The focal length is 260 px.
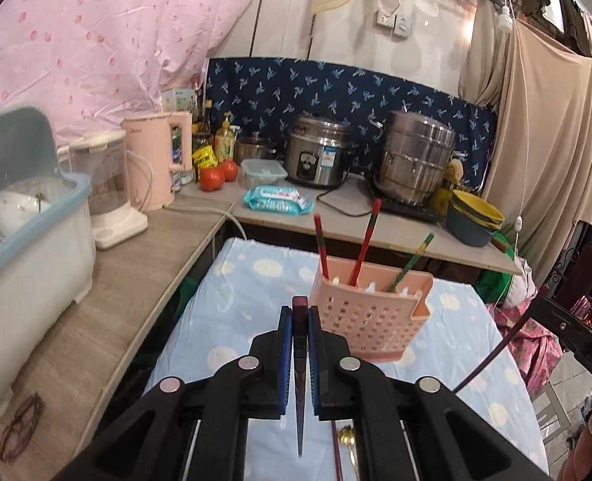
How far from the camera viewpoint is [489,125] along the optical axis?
3.029 feet

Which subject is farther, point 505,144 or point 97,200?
point 505,144

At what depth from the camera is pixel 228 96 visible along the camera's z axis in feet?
3.539

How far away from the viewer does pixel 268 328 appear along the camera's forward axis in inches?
15.82

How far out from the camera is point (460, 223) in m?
0.785

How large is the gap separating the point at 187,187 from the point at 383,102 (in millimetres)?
908

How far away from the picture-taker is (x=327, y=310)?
328mm

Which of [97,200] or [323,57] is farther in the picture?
[323,57]

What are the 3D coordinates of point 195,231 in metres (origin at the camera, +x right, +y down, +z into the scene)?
(-0.225, -0.020, 0.543)

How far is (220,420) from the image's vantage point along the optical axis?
0.047 m

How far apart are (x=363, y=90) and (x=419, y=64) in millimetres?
390

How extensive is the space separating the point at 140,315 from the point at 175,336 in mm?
66

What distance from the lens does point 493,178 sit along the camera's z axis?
965mm

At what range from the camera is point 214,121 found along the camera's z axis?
1.004 meters

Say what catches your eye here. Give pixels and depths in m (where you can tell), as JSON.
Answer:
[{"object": "dish rack", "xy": [27, 276]}, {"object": "wooden counter", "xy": [140, 276], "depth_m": 0.392}, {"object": "pink perforated utensil basket", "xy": [376, 313], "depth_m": 0.322}, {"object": "dark red chopstick", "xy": [338, 464], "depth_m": 0.225}]

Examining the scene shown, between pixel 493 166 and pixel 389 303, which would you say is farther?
pixel 493 166

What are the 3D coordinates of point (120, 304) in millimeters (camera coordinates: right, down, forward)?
(-277, 99, 328)
